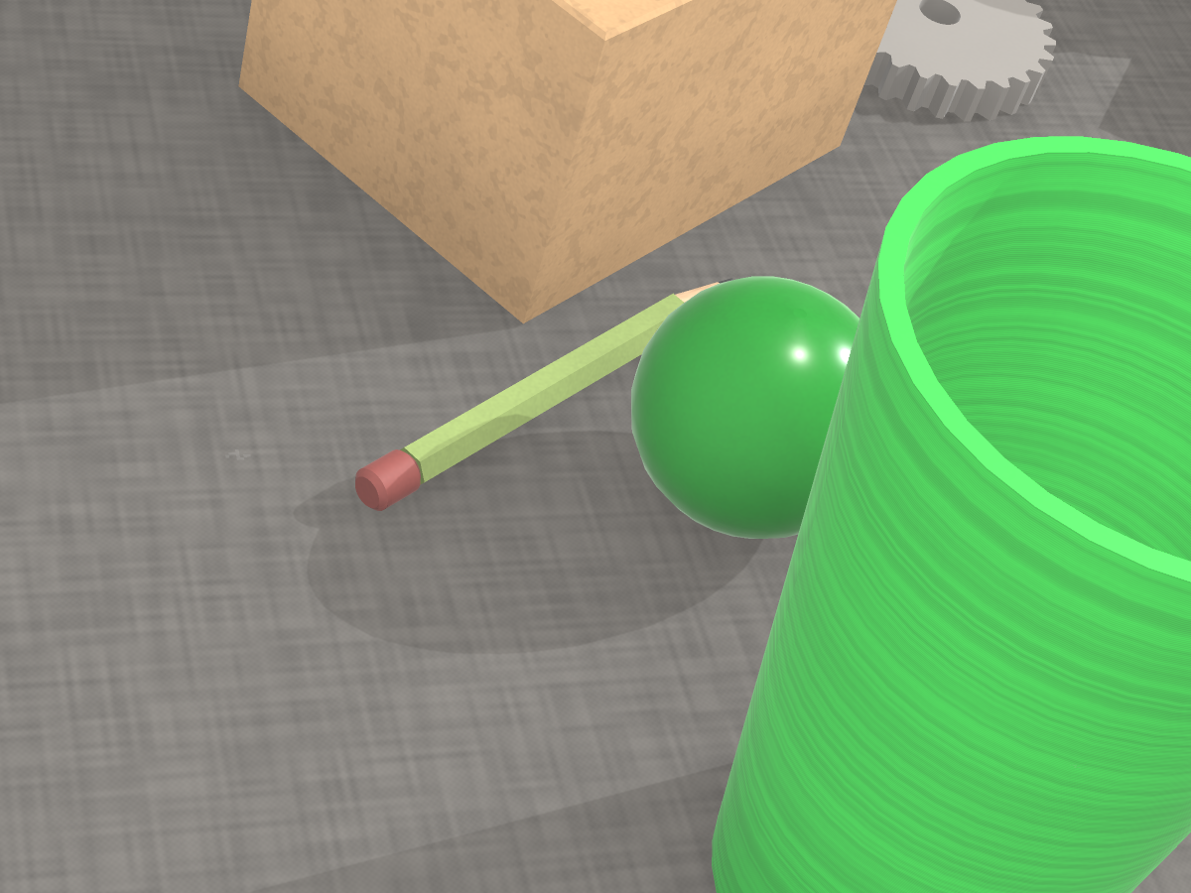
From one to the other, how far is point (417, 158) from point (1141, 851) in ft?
0.614

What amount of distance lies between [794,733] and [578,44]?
0.418ft

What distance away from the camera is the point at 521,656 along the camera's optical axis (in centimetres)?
35.6

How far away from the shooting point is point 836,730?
11.24 inches

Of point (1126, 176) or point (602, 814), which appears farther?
point (602, 814)

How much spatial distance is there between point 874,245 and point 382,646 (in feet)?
0.482

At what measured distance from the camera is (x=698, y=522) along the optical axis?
1.230 ft

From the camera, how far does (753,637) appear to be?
37.0 cm

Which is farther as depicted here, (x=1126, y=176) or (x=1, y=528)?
(x=1, y=528)

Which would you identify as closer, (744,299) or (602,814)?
(602,814)

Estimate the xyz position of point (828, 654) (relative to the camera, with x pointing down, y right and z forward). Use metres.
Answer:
(0.025, 0.029, 0.282)

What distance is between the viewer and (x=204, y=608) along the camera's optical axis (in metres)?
0.348

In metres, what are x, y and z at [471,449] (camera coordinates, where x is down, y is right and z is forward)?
(0.001, -0.020, 0.377)

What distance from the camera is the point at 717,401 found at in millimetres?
356

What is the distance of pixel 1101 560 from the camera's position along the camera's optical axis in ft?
0.783

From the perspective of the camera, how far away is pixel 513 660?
13.97 inches

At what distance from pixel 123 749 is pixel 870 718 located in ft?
0.368
